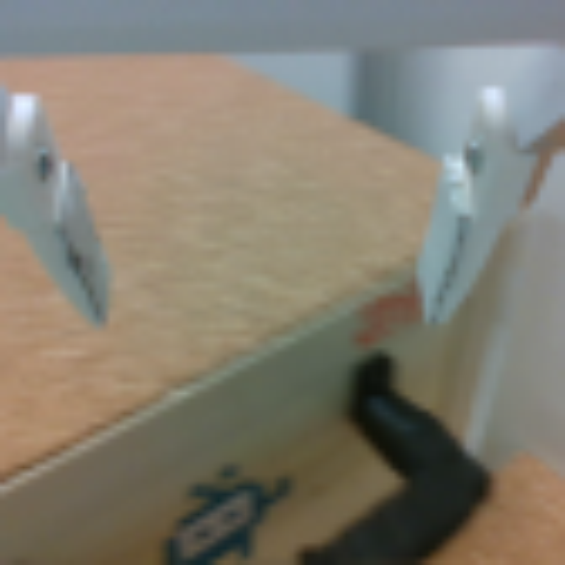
How far away from the viewer does pixel 171,373 sit? (in inches) -> 10.8 inches
Pixel 279,63 vs the black handle @ 413,454: is the first one farther from the camera? Write 1 for yes and 0 for no. -> 1
What's the depth of pixel 131,124 in this frame? (in inches) -> 17.2 inches
distance camera pixel 225,447
(in inches) -> 11.8 inches
For my depth test, please say which of pixel 319,353 and pixel 292,494 is the farther object. -> Pixel 292,494
Can you estimate how far pixel 3,312 is from the black handle @ 413,454? (in inches) -> 7.2 inches
How far away from the viewer does pixel 3,312 sit? (in inches) -> 11.8 inches
